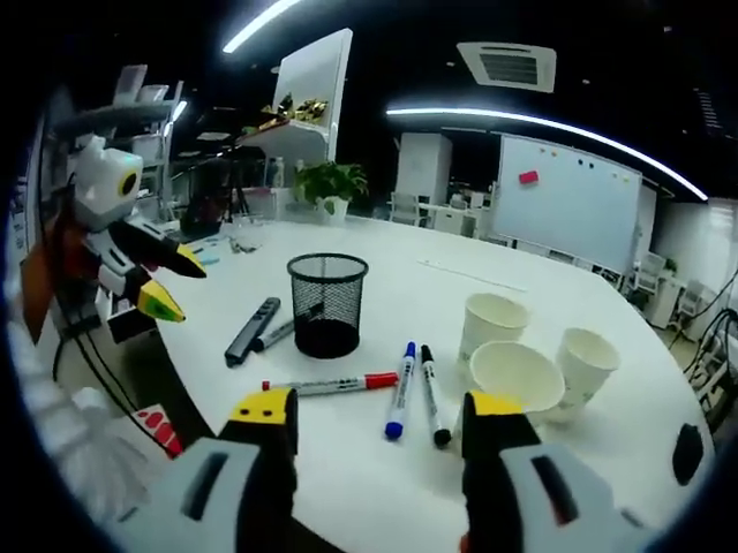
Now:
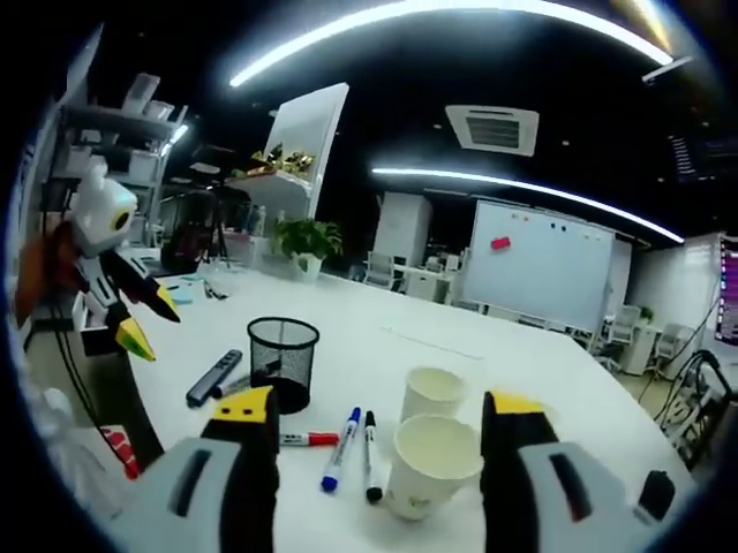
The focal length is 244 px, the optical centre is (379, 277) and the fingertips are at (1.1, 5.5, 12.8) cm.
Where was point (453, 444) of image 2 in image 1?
[530, 371]
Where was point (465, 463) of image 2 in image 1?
[546, 393]
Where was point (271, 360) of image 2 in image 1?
[313, 301]
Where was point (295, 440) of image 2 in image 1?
[351, 385]
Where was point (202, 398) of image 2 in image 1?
[242, 354]
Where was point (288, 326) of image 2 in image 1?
[331, 261]
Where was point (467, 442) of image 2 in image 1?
[544, 371]
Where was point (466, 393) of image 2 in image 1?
[527, 320]
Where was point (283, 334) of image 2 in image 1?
[325, 269]
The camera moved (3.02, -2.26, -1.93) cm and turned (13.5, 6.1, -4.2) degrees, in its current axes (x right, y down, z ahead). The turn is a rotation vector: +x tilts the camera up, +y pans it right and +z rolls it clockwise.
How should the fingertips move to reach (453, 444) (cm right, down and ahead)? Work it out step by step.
In image 1: (530, 371)
Lens distortion: too large to triangulate
Estimated depth ≈ 16.6 cm
Right of the camera ≈ 6.3 cm
Down from the camera ≈ 14.4 cm
From the fingertips = (right, down, depth) − fingertips = (6.3, 14.4, 16.6) − (1.1, 5.5, 12.8) = (5.2, 8.9, 3.8) cm
If I closed now, would that point be between the fingertips? no
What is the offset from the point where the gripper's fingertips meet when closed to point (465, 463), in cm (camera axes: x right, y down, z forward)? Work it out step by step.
In image 1: (546, 393)
Lens distortion: too large to triangulate
Estimated depth ≈ 14.5 cm
Right of the camera ≈ 6.9 cm
Down from the camera ≈ 15.2 cm
From the fingertips = (right, down, depth) − fingertips = (6.9, 15.2, 14.5) − (1.1, 5.5, 12.8) = (5.8, 9.7, 1.7) cm
If I closed now, would that point be between the fingertips? no
